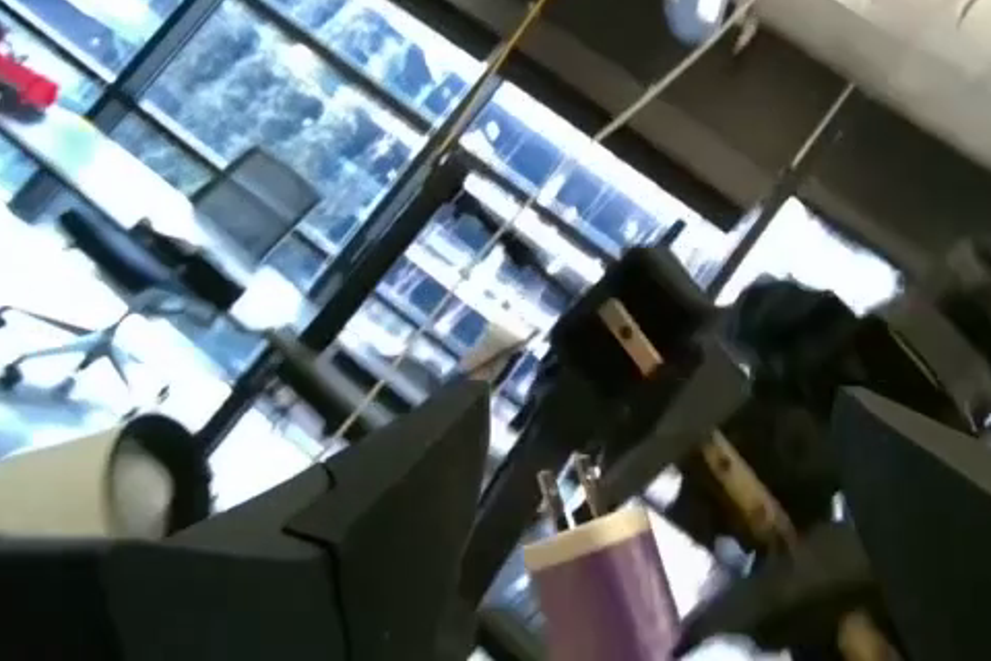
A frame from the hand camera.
**For the next grasp on the lavender charger block, shift left or shift right? Reply in plain English.**
That's left.

**would 2 inches of forward travel leave the gripper short of the lavender charger block
Answer yes or no.**
No.

